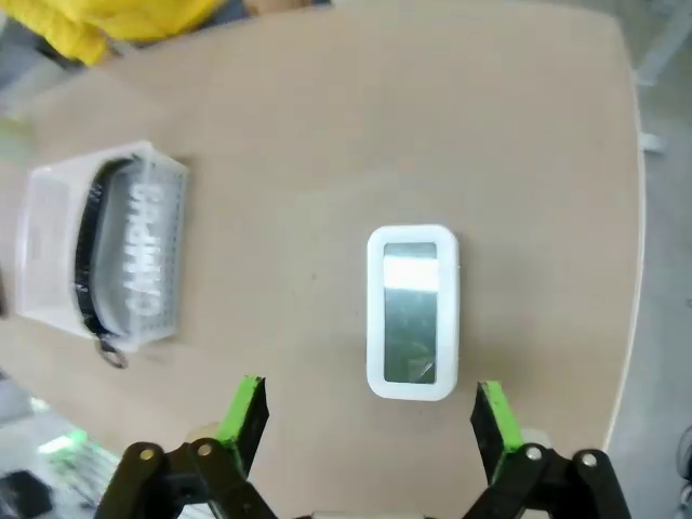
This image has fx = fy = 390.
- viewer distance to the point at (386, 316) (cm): 30.5
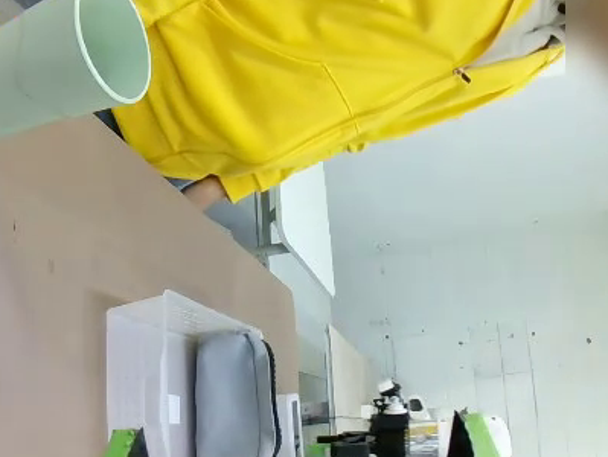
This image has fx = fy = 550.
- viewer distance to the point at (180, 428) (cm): 62.2
